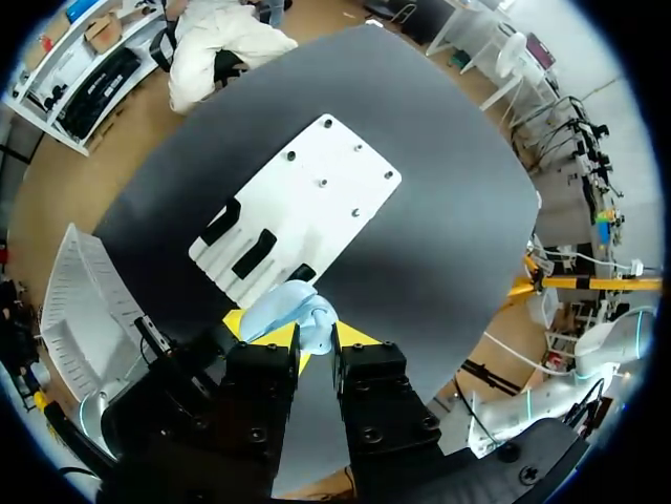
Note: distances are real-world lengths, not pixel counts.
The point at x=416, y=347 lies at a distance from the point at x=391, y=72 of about 52.4cm.
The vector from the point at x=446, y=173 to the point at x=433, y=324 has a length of 26.1cm.
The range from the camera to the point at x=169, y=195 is 27.6cm.
